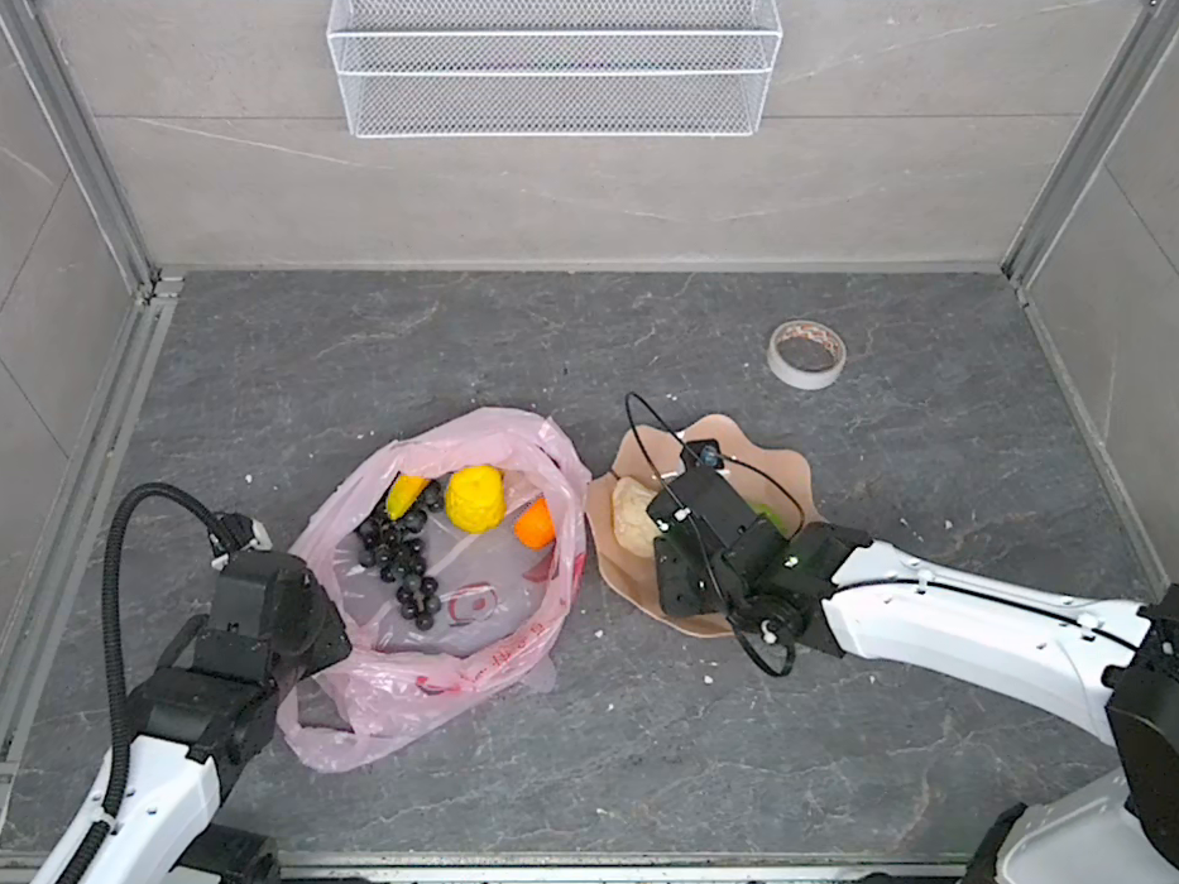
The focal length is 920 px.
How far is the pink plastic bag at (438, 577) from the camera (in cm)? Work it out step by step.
Edge pixels: (425, 736), (452, 418)
Physical span ~ 29.9 cm
Apparent span = sqrt((452 - 425)**2 + (736 - 418)**2) = 319 px
Distance = focal length * physical span / apparent span = 920 * 29.9 / 319 = 86.2 cm
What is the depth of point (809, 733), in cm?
85.5
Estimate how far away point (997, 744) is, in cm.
85.3
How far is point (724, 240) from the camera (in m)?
1.226
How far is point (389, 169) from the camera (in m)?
1.147
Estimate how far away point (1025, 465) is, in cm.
104.7
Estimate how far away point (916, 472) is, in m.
1.038
